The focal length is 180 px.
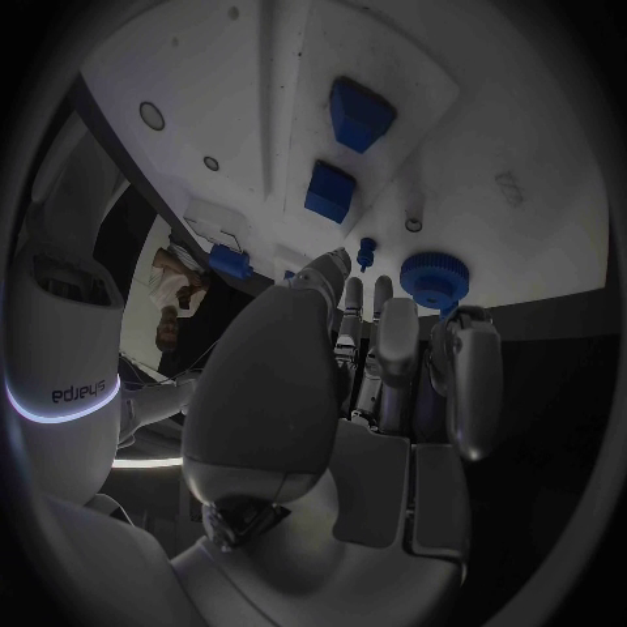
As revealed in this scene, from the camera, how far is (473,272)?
0.099 meters

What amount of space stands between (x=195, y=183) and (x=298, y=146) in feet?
0.337

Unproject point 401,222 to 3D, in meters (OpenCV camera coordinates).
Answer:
(0.055, -0.047, 0.099)

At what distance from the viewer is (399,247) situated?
12.1cm

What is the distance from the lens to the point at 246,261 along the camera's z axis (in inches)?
10.09

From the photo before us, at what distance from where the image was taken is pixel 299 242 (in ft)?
0.561

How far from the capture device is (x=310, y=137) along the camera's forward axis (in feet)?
0.208

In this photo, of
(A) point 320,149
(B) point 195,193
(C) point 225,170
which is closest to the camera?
(A) point 320,149

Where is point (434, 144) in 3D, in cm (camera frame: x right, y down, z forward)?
(4.9, -5.7, 5.1)

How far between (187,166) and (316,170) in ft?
0.338

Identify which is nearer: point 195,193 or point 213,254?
point 195,193

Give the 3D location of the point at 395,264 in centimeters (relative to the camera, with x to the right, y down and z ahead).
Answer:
(6.9, -3.5, 14.2)

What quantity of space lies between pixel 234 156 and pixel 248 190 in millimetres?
27

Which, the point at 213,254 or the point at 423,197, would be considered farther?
the point at 213,254

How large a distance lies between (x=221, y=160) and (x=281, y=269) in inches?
5.69

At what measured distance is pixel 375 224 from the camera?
4.38 inches

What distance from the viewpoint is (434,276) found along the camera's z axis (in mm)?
110

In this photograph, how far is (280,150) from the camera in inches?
3.23

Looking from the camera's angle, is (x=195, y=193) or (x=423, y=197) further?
(x=195, y=193)

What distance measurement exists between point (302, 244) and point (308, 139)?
4.35 inches

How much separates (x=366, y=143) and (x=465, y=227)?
7.8 centimetres

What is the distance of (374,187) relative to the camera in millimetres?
77

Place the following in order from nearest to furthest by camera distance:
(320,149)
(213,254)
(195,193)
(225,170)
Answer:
(320,149) → (225,170) → (195,193) → (213,254)
